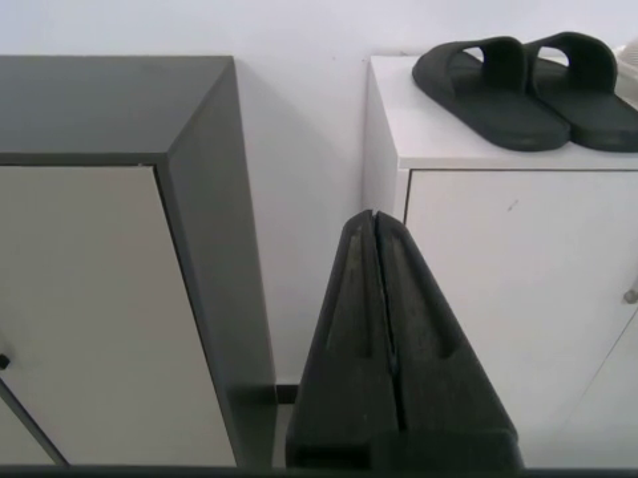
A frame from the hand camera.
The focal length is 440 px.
**Question:** From the camera, how far is point (512, 243)?
A: 6 in
B: 26 in
C: 3 in
D: 12 in
**Answer:** D

**Question:** Give an estimate of the distance between point (512, 243) and point (601, 310).
A: 5 in
B: 3 in
**Answer:** A

**Question:** What's the distance from my viewpoint to point (109, 280)?
A: 14 in
B: 23 in
C: 38 in
**Answer:** A

**Question:** Between point (536, 365) and point (39, 325), what's the distance?
A: 18 in
B: 2 in
C: 4 in
D: 9 in
**Answer:** A

**Question:** please estimate depth for point (601, 310)
A: 29 in
B: 14 in
**Answer:** B

**Question:** So how far away from us is point (39, 325) in this picture?
A: 15 in
B: 7 in
**Answer:** A

**Question:** Report the depth value at point (573, 320).
A: 30 in
B: 14 in
**Answer:** B

**Question:** I want to know how far point (536, 365) is from the camera.
A: 5 in
B: 9 in
C: 16 in
**Answer:** C

